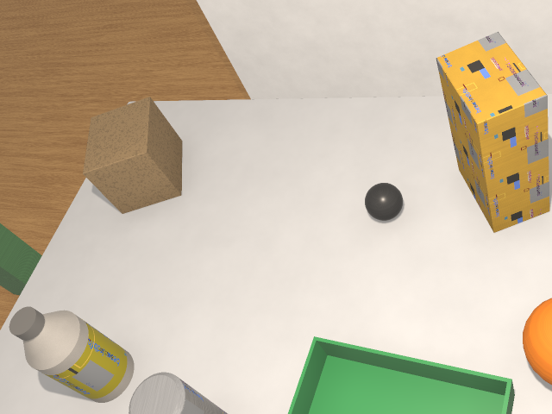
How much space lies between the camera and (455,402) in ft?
1.820

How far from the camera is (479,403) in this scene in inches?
21.53

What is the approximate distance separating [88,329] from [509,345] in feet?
1.384

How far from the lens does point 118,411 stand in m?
0.682

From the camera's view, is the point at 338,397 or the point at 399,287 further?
the point at 399,287

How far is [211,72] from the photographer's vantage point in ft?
7.471

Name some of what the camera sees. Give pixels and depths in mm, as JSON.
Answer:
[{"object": "box", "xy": [498, 129], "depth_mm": 519}, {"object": "ball", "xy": [384, 201], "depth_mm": 666}, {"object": "bottle", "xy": [73, 353], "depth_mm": 621}]

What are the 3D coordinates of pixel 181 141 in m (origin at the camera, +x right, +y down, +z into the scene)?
(-0.138, -0.096, 0.900)

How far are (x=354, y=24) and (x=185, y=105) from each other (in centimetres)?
36.3

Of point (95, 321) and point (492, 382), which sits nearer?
point (492, 382)

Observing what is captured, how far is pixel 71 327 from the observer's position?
62.6 centimetres

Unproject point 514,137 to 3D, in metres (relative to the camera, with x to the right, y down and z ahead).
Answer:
(0.209, -0.061, 0.531)

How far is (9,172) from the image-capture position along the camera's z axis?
236.7 cm

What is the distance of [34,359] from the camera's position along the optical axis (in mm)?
615

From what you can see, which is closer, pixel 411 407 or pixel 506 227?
pixel 411 407

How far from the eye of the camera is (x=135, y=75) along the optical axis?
244.0cm

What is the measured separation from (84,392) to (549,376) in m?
0.470

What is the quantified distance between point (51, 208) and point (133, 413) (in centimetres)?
177.5
